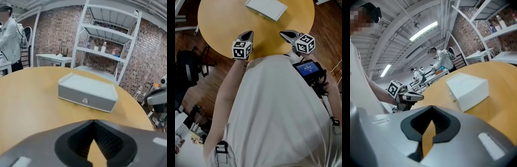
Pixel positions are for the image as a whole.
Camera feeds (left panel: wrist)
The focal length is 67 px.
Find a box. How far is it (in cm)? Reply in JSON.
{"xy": [87, 92], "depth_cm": 26.1}
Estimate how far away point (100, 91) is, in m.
0.288
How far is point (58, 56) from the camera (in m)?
1.407
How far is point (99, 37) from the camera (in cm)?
158.6
